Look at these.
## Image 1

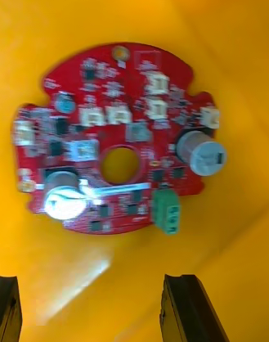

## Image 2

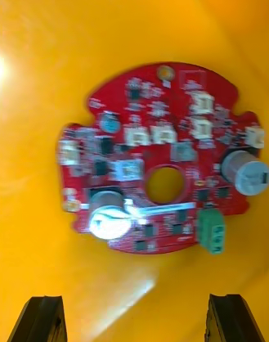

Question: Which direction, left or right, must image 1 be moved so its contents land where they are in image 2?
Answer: right

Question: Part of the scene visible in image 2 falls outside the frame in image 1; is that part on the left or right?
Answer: left

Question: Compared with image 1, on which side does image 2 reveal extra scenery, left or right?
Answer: left

